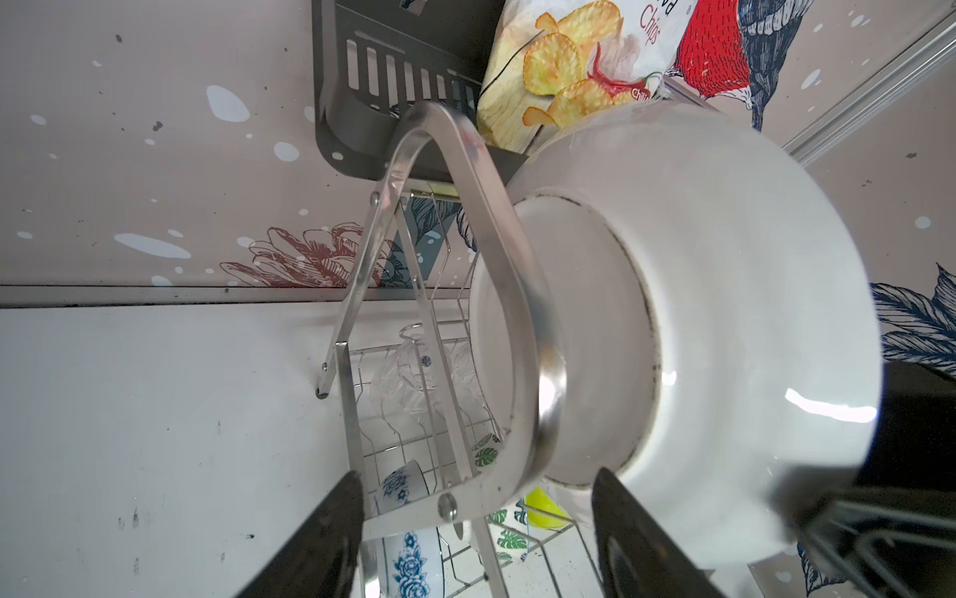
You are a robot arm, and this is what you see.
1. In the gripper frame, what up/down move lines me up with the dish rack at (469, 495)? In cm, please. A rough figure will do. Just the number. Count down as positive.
3
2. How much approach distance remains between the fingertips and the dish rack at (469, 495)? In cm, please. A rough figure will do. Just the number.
2
